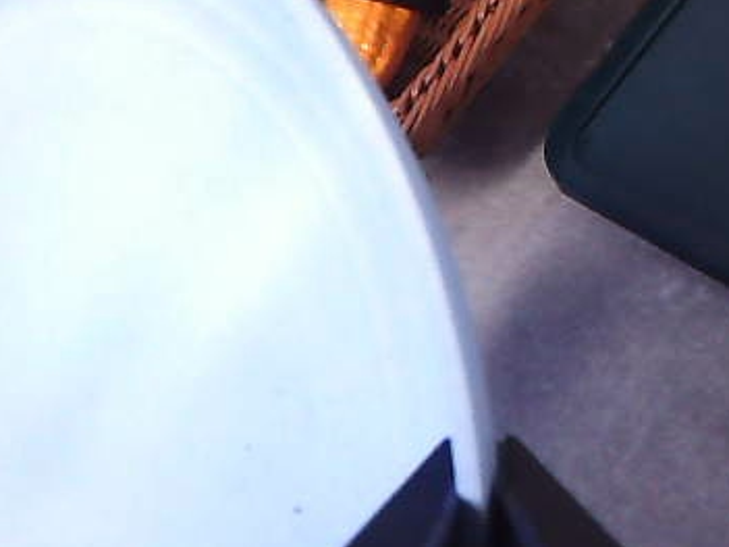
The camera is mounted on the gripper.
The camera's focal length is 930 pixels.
(1) Compute the depth of the blue plate located at column 109, row 285 in camera coordinates. Report lengths in inches. Reply in plain English.
Solution: The blue plate located at column 109, row 285 has a depth from the camera of 7.0in.
(2) I need to know which of point column 495, row 545 and the point located at column 379, row 25 is farther from the camera. Reply in plain English.
Solution: Of point column 495, row 545 and the point located at column 379, row 25, the camera is farther from the point located at column 379, row 25.
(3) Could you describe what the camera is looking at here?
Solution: A large, brightly lit white round dish or plate fills the left side, resting over a grey surface. Part of a brown woven basket with something orange-yellow in it shows at the top, and a dark, round-cornered flat object sits at the upper right. Dark gripper tips appear at the bottom edge.
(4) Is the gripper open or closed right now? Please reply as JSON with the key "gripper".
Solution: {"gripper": "closed"}
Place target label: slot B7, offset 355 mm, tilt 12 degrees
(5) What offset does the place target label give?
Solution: 355 mm
(6) Based on this photo, what's the distance between the point located at column 379, row 25 and the blue plate located at column 109, row 285? Report lengths in inches. Reply in plain English.
Solution: In the real scene, the point located at column 379, row 25 and the blue plate located at column 109, row 285 are separated by 9.5in, point to point.
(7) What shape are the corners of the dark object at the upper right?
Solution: Rounded
